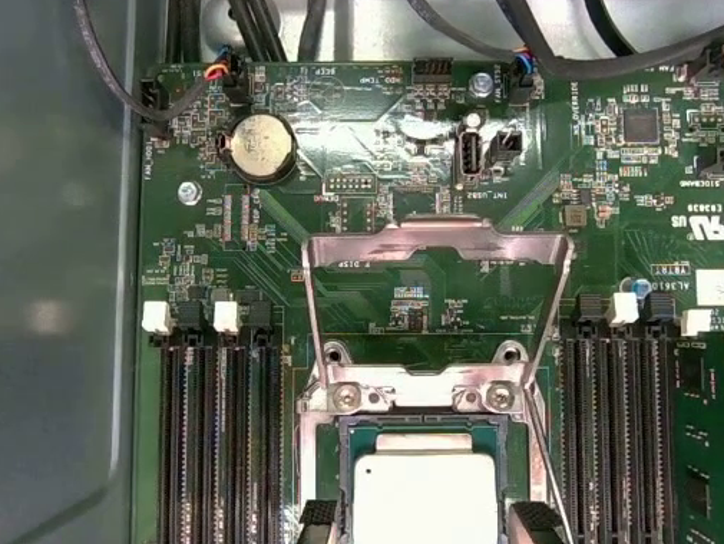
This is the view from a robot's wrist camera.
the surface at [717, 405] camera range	14.6 centimeters
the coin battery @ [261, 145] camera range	18.0 centimeters
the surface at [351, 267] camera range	17.9 centimeters
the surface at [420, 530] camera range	16.4 centimeters
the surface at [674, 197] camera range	17.9 centimeters
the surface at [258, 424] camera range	17.5 centimeters
